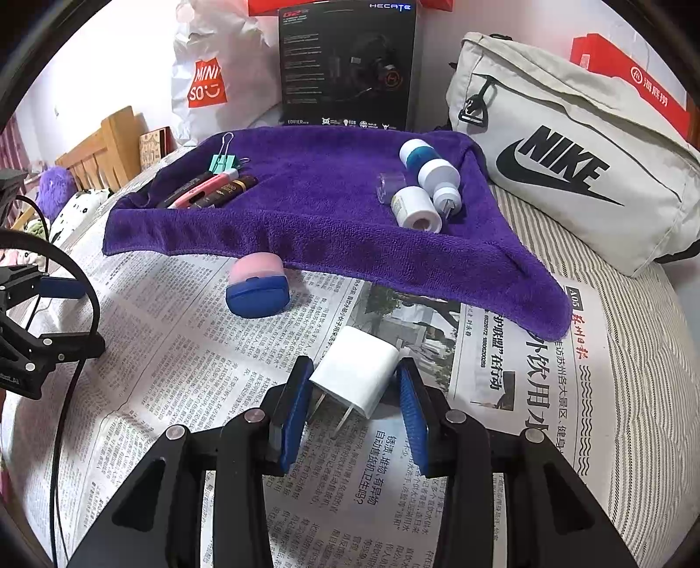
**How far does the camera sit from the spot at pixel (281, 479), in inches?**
3.5

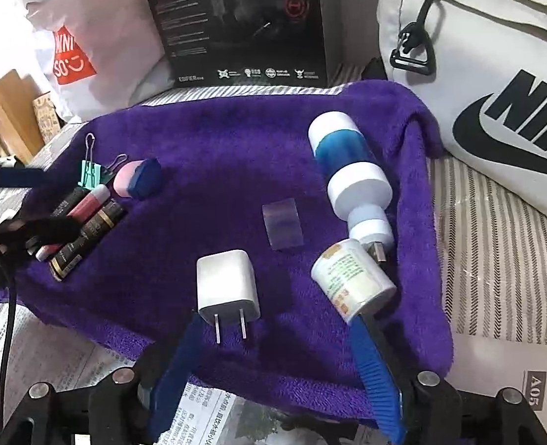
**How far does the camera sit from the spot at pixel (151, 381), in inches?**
2.7

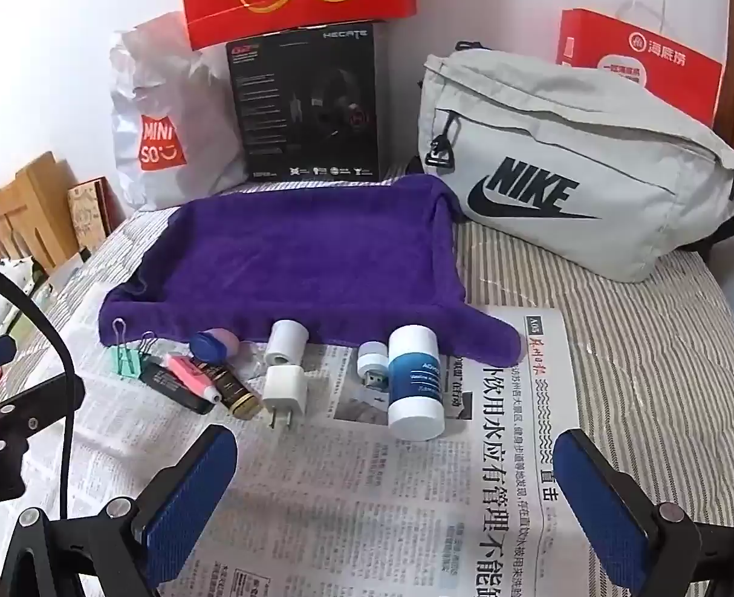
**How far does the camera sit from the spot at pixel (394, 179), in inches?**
20.7

